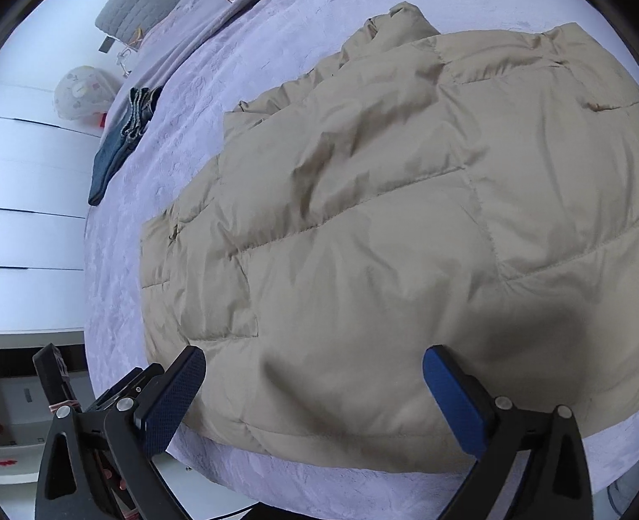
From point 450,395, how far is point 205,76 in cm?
~53.5 centimetres
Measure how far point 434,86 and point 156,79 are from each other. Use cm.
~76.0 centimetres
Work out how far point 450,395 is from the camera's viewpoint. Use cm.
~7.6 centimetres
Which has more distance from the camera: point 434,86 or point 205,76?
point 205,76
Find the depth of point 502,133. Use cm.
~9.4 centimetres
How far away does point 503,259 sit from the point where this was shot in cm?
~9.2 centimetres
